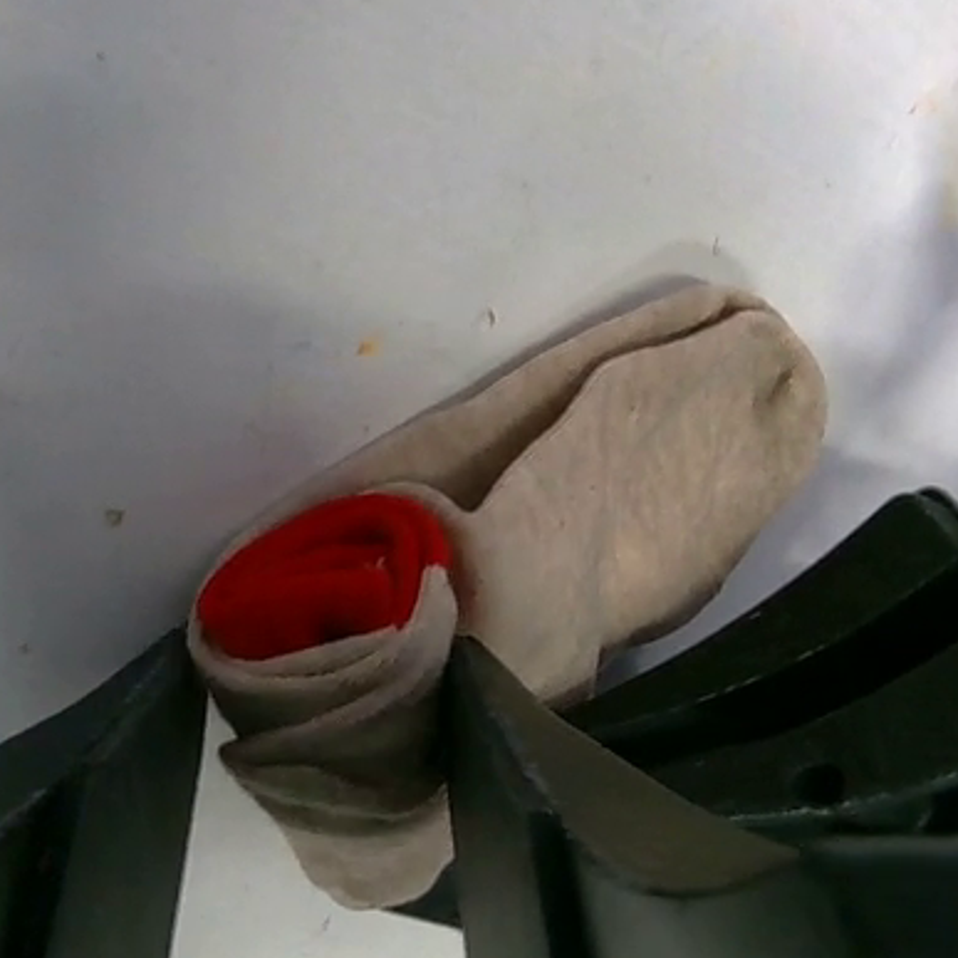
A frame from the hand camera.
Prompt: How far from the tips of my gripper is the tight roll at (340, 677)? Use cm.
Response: 1.7 cm

